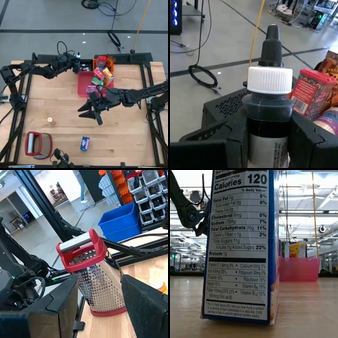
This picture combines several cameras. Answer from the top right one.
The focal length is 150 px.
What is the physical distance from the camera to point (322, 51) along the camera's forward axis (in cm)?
318.3

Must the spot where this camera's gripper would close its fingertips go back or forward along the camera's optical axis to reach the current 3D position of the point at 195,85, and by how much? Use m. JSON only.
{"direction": "forward", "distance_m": 1.305}

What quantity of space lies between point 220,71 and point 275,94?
5.438ft

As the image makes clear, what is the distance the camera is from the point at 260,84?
0.275 feet

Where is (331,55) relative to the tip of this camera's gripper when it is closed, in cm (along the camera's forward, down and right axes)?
(16.4, -7.2, 13.1)

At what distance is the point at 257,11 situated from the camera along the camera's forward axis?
163.62 inches

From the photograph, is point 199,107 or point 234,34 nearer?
point 199,107

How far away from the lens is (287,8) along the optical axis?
14.230 ft

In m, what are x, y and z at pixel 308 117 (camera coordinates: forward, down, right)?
(0.243, 0.055, 0.088)

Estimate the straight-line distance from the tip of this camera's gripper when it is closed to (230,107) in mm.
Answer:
525

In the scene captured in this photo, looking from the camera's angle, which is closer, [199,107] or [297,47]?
[199,107]

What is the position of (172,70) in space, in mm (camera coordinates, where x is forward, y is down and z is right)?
(1475, -131, -803)

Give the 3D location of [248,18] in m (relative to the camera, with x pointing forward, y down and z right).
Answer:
(3.468, -1.503, -0.134)

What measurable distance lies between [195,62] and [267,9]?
12.014 feet

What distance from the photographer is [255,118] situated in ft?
0.273

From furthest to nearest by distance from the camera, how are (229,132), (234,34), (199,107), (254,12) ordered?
(254,12) → (234,34) → (199,107) → (229,132)

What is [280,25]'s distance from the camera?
384.2 cm

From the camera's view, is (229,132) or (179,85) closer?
(229,132)

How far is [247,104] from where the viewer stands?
0.280ft

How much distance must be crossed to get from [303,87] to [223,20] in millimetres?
3013

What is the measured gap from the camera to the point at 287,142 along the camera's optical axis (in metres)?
0.087

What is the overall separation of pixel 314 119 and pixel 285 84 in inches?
7.68

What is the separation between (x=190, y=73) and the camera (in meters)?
1.364

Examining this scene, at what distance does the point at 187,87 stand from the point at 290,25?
11.678ft

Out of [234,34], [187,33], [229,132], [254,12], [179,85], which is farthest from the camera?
[254,12]

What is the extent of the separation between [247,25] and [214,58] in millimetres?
1545

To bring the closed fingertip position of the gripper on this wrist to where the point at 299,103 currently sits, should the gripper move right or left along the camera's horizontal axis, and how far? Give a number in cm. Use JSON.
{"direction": "right", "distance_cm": 6.4}
